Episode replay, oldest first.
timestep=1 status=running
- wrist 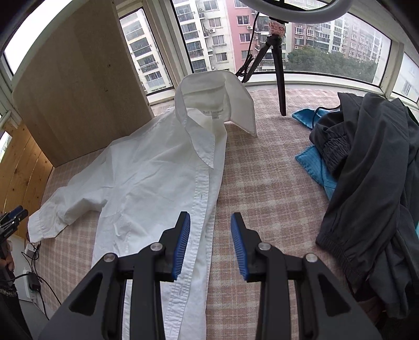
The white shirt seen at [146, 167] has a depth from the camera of 30 cm.
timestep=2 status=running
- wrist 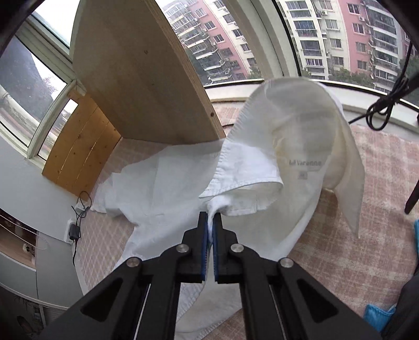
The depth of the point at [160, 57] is 16 cm.
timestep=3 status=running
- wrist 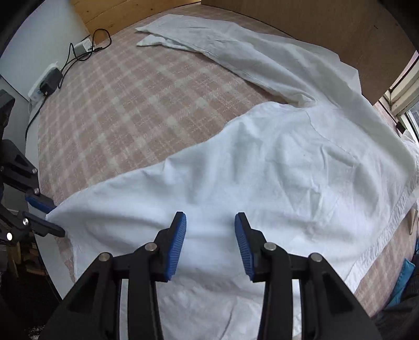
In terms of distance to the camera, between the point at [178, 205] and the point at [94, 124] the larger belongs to the point at [94, 124].
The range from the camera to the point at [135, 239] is 12 cm.
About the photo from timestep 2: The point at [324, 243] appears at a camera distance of 13 cm.
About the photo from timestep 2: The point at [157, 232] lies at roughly 24 cm from the camera.
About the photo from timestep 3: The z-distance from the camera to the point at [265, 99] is 17 cm.
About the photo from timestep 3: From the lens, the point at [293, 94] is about 17 cm away.
